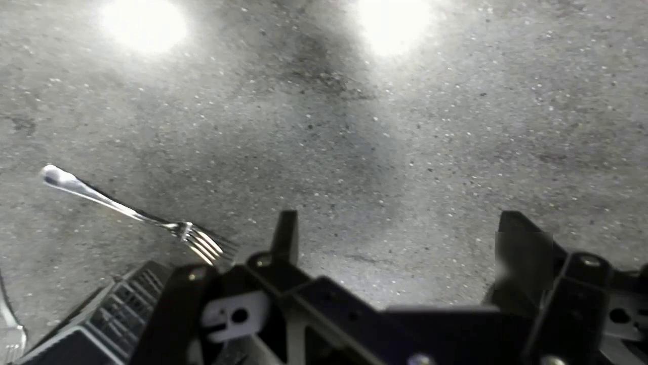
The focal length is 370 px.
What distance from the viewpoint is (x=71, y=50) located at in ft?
1.129

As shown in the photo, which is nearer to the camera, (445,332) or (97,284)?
(445,332)

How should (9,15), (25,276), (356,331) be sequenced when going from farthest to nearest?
(25,276) > (9,15) > (356,331)

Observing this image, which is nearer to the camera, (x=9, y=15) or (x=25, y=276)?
(x=9, y=15)

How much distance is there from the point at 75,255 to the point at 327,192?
11.01 inches

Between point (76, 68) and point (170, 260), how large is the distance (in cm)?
21.0

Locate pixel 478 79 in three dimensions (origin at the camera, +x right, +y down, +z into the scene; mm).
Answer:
(147, -100, 360)

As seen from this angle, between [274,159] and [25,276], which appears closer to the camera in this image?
[274,159]

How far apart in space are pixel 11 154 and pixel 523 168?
51.6 cm

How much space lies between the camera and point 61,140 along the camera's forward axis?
14.39 inches

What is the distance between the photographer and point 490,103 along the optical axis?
36.6cm

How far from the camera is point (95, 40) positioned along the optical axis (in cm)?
34.2

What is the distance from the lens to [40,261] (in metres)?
0.401

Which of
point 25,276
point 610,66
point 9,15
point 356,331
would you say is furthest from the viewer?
point 25,276

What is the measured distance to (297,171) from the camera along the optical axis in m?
0.381

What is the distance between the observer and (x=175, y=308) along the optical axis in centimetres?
9.3

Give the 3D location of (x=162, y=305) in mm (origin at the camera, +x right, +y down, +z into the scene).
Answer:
(-42, 31, 94)

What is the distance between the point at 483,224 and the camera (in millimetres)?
402

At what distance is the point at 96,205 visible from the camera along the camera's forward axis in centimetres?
38.5

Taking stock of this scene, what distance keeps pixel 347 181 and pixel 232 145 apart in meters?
0.122

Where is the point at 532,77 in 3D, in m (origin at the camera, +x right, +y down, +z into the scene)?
(0.200, -0.102, 0.361)

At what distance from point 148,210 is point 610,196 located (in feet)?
1.607

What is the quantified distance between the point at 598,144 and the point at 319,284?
0.405 metres
